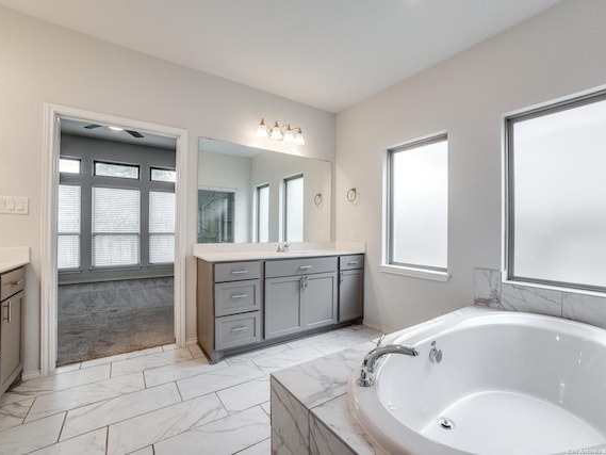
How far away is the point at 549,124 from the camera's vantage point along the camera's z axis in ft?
6.23

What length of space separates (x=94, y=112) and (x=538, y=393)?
3495 mm

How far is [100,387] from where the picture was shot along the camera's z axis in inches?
78.5

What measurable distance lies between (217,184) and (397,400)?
2.36 m

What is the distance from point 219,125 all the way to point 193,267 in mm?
1378

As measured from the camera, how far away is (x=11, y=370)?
186 cm

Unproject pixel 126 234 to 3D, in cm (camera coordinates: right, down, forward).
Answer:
(-329, 14, 557)

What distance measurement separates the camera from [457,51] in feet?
7.45

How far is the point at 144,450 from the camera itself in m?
1.43

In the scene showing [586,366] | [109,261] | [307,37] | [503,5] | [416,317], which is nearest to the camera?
[586,366]

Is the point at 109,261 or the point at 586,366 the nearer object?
the point at 586,366

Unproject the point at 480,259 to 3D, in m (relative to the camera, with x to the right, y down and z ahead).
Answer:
(1.36, 0.24, 2.14)

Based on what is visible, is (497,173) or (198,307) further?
(198,307)

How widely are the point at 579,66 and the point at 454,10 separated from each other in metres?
0.84

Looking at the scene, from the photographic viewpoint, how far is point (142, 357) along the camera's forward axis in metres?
2.43

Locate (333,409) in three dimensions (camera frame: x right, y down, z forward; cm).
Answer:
(10, 60, 95)

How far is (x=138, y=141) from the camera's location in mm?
5391

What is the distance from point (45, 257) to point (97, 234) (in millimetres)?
3669

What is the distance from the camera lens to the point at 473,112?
219cm

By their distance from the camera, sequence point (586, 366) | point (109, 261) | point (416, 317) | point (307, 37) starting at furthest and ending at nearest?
point (109, 261) → point (416, 317) → point (307, 37) → point (586, 366)

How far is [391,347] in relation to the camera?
1.12 meters

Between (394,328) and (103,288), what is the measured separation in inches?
186

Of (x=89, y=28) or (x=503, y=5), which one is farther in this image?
(x=89, y=28)
